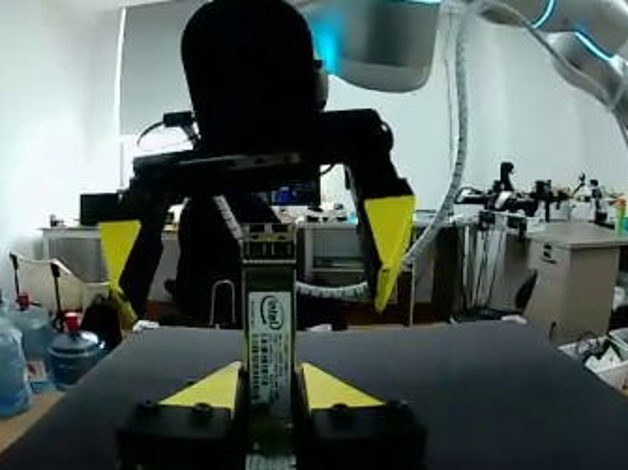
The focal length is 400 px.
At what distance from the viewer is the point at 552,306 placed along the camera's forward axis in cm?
172.0

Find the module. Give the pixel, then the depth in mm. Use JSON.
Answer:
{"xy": [267, 324], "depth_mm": 96}

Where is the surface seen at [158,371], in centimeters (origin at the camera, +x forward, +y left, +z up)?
(48.1, 20.6, -18.8)

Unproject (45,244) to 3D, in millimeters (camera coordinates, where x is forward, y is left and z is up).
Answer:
(2302, 1863, -85)

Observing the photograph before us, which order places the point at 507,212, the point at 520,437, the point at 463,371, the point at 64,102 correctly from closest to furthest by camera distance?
the point at 520,437 → the point at 463,371 → the point at 507,212 → the point at 64,102

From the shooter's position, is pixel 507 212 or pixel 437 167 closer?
pixel 507 212

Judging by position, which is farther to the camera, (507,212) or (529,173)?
(529,173)

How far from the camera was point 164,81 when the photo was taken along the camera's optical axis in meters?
2.81

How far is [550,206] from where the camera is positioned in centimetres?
196.2

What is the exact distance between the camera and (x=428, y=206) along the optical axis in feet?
9.82

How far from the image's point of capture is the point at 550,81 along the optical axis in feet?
8.99

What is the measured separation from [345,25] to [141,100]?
3.02 meters

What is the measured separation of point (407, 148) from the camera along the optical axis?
116.03 inches

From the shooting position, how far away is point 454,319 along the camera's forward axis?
168.8cm

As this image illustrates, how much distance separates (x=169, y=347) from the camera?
564 mm

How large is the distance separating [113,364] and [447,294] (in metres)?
2.71

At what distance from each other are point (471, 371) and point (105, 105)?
10.747 feet

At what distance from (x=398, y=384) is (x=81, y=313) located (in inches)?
74.63
